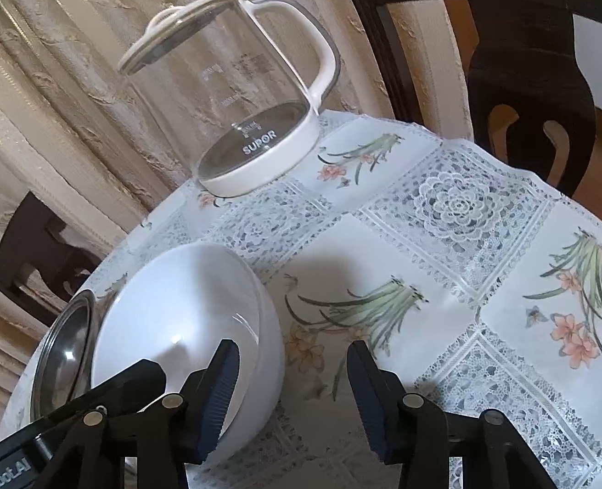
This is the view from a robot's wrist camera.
Q: What is the distance between the camera and the spot at (350, 180)?
A. 211 mm
B. 135 mm
C. 86 mm
A: A. 211 mm
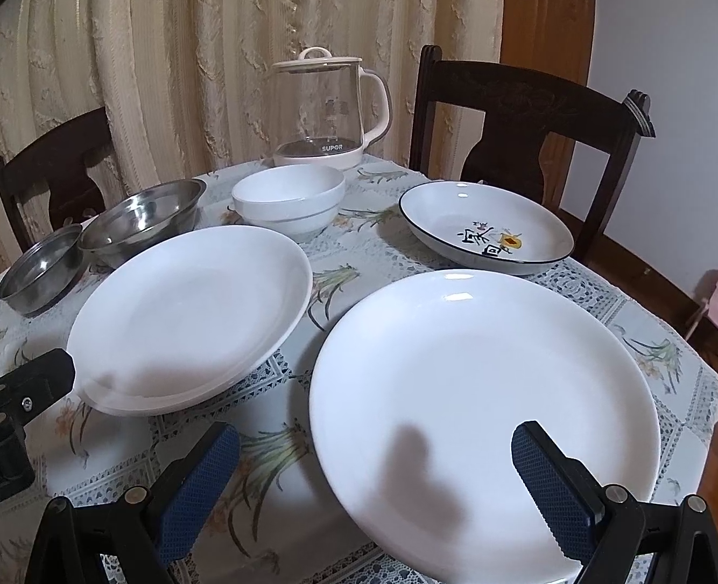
Q: What is the distance between the camera and the spot at (294, 439)?
A. 82 mm
B. 162 mm
A: B. 162 mm
